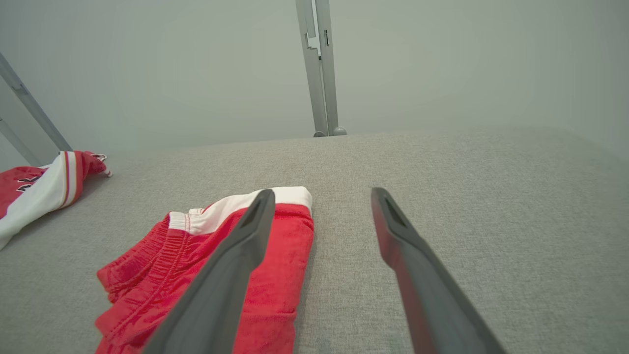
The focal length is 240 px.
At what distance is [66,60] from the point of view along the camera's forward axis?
0.631 metres

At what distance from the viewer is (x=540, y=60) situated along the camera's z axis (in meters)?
0.505

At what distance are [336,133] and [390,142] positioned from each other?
294 millimetres

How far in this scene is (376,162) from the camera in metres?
0.331

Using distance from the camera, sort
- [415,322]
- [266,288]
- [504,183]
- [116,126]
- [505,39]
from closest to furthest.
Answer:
1. [415,322]
2. [266,288]
3. [504,183]
4. [505,39]
5. [116,126]

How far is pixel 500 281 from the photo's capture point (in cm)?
19.0

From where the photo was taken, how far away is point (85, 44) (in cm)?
60.2

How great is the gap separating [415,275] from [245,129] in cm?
68.1

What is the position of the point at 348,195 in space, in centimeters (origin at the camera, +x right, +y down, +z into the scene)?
(4.0, 2.3, 28.3)

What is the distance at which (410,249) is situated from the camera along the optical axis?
3.05 inches

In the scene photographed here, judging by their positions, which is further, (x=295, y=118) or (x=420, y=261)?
(x=295, y=118)

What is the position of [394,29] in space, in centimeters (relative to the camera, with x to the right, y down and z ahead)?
(17.6, -32.0, 51.9)

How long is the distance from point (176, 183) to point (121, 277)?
0.644 feet

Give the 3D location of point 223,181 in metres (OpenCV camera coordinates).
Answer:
(-0.125, 0.008, 0.336)

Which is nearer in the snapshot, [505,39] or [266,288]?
[266,288]

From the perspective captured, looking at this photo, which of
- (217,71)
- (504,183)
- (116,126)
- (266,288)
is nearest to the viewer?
(266,288)

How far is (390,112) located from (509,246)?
1.510 feet

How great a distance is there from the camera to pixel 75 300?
21.8cm

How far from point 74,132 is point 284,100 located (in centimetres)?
73.0

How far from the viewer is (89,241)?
0.277 meters

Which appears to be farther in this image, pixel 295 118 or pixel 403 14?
pixel 295 118

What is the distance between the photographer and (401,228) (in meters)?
0.086

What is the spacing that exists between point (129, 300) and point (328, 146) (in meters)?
0.295
